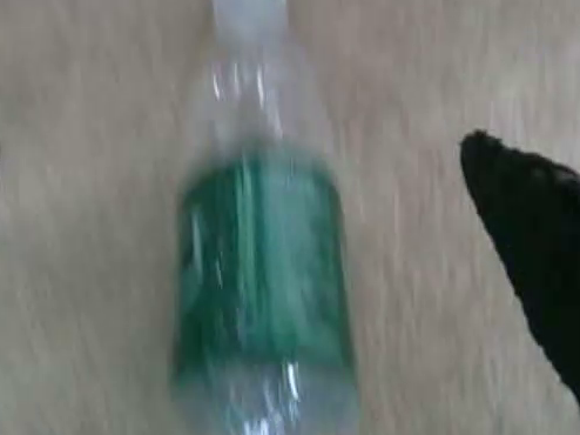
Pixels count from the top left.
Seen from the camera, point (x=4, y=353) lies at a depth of 0.20 m.
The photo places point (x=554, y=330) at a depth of 0.10 m.
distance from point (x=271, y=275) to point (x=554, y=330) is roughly 0.08 m
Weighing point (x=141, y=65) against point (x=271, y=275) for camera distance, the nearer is point (x=271, y=275).
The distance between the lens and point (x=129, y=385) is 0.20 m.
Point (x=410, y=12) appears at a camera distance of 0.30 m.
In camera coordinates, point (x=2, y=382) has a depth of 0.19 m.
